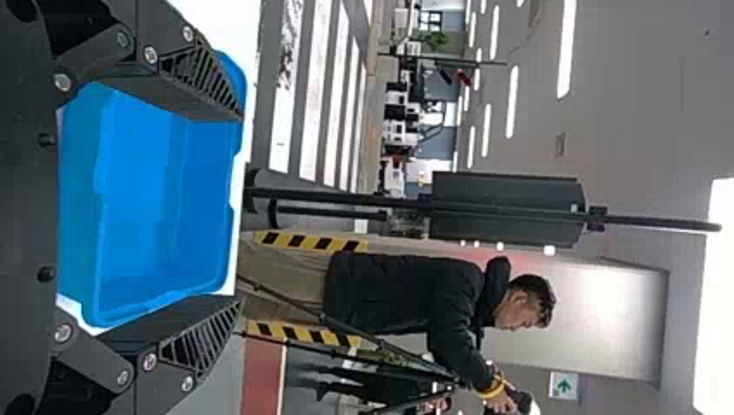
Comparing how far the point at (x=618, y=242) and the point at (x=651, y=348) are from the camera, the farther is the point at (x=618, y=242).
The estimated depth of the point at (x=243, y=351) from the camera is two hundred fifty-seven centimetres.
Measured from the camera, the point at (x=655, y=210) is two hundred fifty centimetres away.
